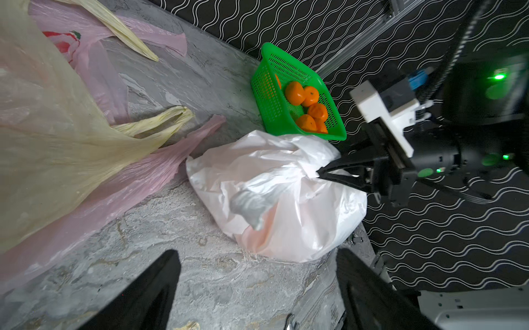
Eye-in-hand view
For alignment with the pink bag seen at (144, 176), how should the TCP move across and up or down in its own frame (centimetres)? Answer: 14.9 to the left / 4.1 down
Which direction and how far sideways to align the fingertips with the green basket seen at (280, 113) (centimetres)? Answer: 4.7 to the right
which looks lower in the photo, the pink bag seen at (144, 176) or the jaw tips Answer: the jaw tips
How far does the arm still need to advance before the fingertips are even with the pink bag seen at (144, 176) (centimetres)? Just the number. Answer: 13.8
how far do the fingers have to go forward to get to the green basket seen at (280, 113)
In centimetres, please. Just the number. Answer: 37.7
